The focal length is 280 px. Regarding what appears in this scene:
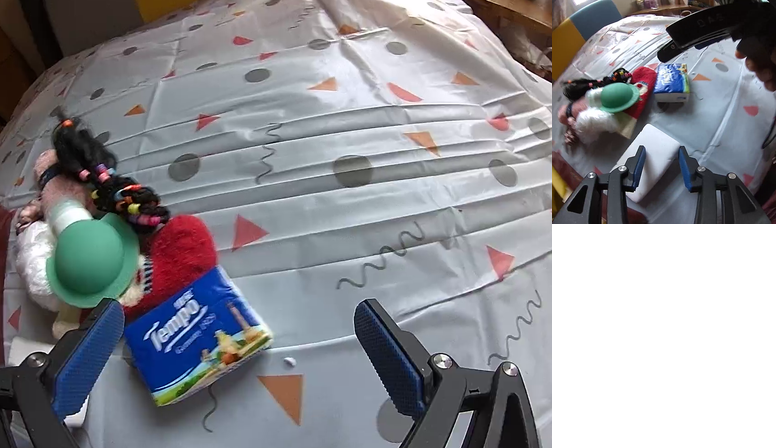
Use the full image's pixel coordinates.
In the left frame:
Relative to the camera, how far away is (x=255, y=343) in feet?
0.43

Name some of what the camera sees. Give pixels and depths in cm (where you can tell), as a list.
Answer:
- blue Tempo tissue pack [195, 347]: 13.1 cm
- white cloth [332, 128]: 22.6 cm
- green hat [90, 260]: 15.2 cm
- wooden shelf [522, 10]
- red furry cushion [182, 256]: 16.8 cm

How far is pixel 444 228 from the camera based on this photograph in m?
0.17

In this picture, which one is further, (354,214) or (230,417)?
(354,214)

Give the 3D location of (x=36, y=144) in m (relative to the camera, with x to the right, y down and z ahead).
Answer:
(-0.386, -0.132, 0.318)

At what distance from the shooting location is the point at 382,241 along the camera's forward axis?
0.569 feet

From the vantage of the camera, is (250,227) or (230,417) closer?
(230,417)

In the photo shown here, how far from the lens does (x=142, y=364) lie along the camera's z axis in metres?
0.13

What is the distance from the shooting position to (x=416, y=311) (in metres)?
0.15

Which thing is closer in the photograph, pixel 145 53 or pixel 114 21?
pixel 145 53

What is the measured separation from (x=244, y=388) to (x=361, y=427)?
72mm

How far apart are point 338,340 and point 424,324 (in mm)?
53

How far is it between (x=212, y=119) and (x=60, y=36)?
95.7cm

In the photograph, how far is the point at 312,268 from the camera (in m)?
0.17

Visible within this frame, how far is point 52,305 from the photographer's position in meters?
0.15

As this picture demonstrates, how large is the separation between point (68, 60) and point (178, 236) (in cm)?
79.5

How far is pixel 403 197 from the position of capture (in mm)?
185

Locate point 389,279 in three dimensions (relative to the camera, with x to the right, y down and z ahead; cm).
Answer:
(7.1, 3.4, 16.1)
